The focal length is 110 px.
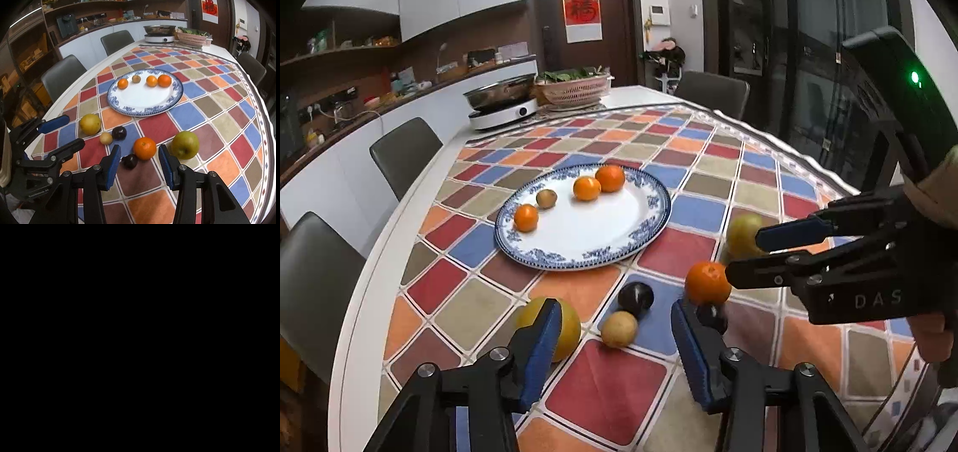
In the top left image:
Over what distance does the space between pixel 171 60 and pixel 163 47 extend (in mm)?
263

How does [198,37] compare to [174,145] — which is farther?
[198,37]

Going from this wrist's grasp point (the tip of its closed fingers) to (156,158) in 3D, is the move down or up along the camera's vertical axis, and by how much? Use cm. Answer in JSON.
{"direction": "down", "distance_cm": 3.5}

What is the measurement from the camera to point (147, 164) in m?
0.178

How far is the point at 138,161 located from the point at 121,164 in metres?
0.034

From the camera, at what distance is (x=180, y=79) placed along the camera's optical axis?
31.9cm

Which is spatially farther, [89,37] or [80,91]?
[89,37]

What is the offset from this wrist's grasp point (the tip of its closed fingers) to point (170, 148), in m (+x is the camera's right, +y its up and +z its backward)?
(0.057, -0.020, -0.060)

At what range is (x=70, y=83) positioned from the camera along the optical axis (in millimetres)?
700

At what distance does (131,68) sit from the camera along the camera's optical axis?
0.409 meters

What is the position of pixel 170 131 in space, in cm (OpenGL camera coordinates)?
(6.4, -2.6, -21.2)

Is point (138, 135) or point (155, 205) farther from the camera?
point (138, 135)

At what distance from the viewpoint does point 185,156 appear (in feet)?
0.495

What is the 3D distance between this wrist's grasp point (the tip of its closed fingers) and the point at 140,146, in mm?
40

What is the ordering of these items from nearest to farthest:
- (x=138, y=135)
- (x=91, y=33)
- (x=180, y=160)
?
(x=180, y=160)
(x=138, y=135)
(x=91, y=33)

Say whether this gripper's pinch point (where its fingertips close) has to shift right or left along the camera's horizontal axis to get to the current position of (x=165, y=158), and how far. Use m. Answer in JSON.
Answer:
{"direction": "right", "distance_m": 0.025}

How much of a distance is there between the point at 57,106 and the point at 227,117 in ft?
1.949

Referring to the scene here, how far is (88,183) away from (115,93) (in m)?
0.274

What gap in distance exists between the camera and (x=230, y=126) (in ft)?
0.621

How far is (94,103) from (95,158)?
17.5 centimetres

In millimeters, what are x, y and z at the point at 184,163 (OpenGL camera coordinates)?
(81, -81, -167)

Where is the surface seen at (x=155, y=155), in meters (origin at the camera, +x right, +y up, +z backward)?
(0.029, -0.067, -0.187)

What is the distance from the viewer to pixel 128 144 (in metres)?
0.208

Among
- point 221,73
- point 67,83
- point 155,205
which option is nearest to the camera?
point 155,205

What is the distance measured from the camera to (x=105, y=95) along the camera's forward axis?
1.046ft

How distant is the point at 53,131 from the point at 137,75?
0.346 meters

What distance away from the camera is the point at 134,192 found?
149mm
